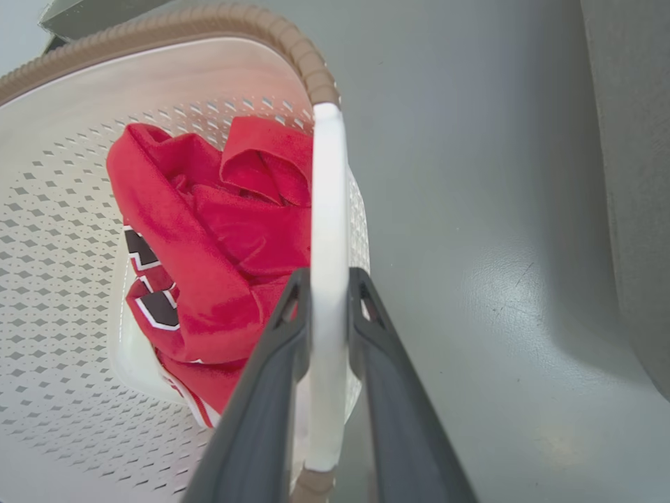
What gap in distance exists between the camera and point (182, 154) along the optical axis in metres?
0.187

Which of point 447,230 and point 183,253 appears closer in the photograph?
point 183,253

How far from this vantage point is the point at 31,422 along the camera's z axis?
0.690ft

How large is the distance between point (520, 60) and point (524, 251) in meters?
0.131

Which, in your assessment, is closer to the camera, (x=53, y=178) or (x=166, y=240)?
(x=166, y=240)

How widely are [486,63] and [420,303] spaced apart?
169mm

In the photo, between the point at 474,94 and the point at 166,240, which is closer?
the point at 166,240

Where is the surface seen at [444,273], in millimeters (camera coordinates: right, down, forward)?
(70, 14, 225)

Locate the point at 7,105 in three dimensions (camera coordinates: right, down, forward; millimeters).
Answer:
(-199, -89, 189)

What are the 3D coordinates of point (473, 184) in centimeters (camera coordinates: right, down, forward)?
(9.0, -4.3, 22.7)

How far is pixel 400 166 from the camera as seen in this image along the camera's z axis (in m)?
0.243

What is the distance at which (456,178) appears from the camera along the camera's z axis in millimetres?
230

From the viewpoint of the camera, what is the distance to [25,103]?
19.2 centimetres

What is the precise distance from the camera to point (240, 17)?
0.135 metres

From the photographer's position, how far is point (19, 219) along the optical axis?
0.240 m

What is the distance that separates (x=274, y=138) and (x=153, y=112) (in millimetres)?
88

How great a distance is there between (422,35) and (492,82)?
0.063 m

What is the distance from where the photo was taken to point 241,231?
178mm

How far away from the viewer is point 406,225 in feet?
0.777

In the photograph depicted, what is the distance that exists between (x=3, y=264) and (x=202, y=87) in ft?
0.671
